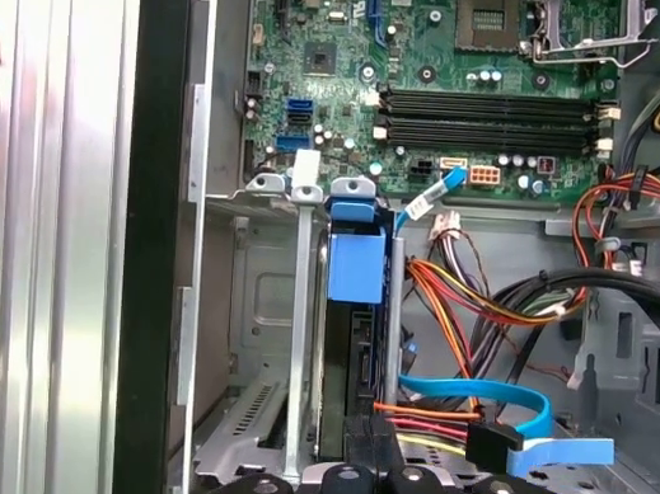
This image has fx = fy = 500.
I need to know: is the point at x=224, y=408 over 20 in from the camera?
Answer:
no
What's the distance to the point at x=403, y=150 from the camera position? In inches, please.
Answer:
12.7 in
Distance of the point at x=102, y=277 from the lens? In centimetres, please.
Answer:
36.3 cm
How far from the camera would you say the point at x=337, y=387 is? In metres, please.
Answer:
0.200 m
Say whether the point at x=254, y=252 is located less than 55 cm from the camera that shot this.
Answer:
yes
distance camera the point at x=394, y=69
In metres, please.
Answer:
0.332 m
